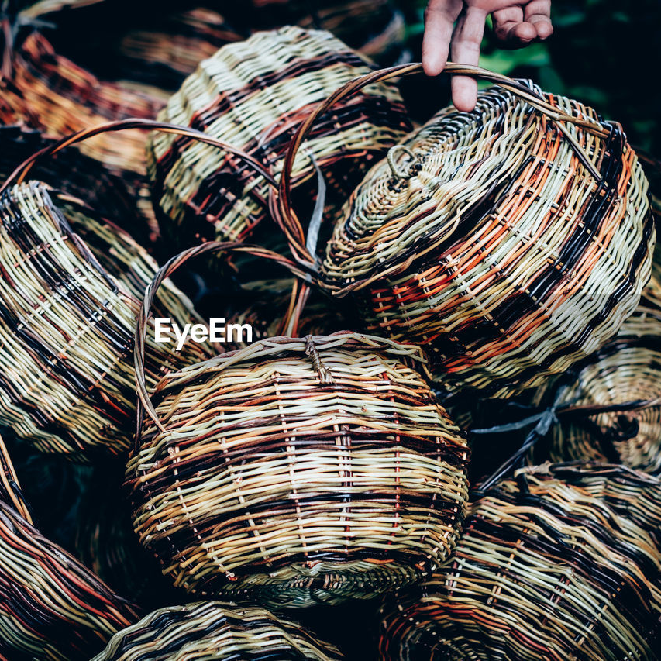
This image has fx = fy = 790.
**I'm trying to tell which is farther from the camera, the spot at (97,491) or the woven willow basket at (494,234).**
the spot at (97,491)

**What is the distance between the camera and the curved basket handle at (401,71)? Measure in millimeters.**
around 544 millimeters

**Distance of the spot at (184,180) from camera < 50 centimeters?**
no

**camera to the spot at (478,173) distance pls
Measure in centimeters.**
around 52.4 centimeters

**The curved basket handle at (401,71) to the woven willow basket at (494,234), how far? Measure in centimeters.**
around 13.2 centimeters

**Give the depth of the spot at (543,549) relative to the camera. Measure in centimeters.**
around 56.8 centimeters

